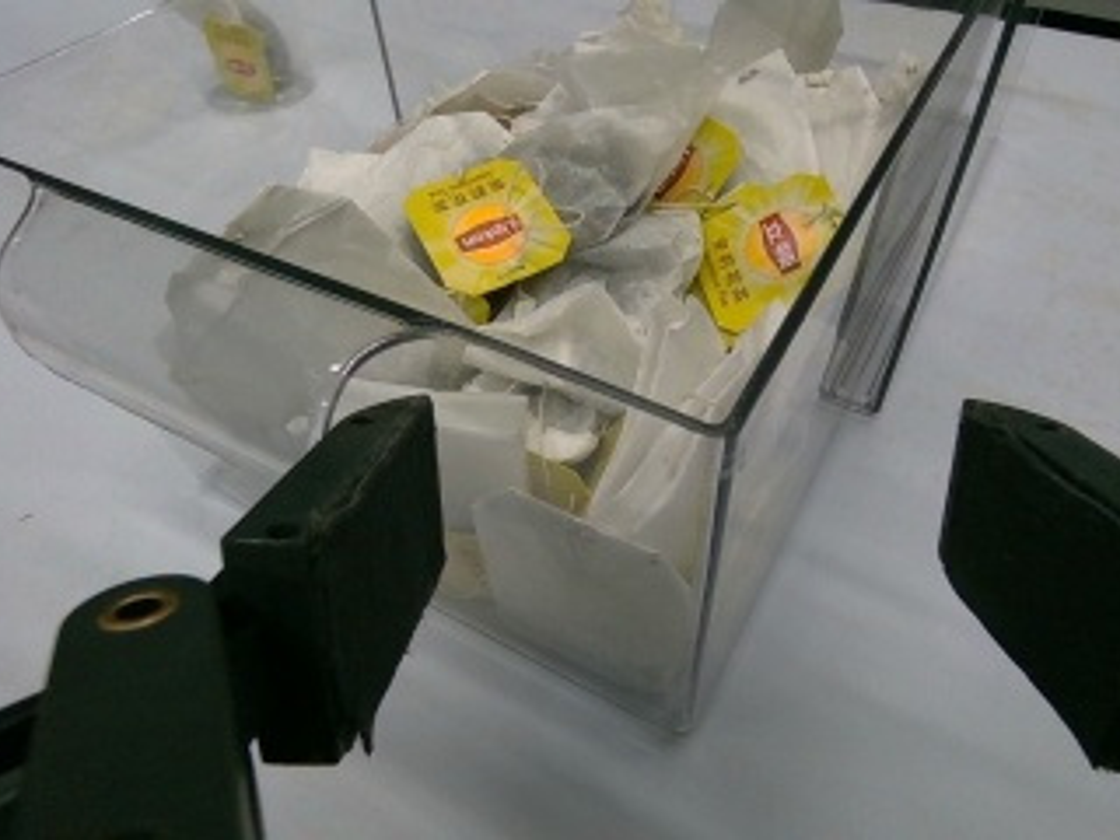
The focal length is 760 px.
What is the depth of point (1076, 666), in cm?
7.5
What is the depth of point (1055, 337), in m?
0.230
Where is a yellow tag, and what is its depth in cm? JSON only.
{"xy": [484, 218], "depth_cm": 15.6}
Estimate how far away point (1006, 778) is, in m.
0.145
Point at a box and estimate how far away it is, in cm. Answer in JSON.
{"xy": [106, 155], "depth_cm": 16.2}
